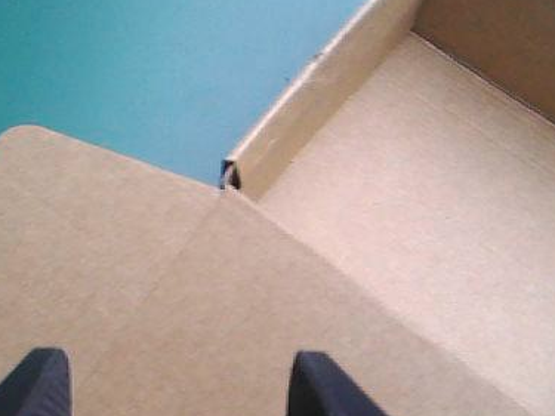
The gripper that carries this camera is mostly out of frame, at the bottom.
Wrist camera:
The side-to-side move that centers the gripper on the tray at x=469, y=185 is 17.1 centimeters right.
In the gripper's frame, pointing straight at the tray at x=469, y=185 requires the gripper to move down.
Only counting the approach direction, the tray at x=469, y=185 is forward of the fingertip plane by 30.1 centimeters.
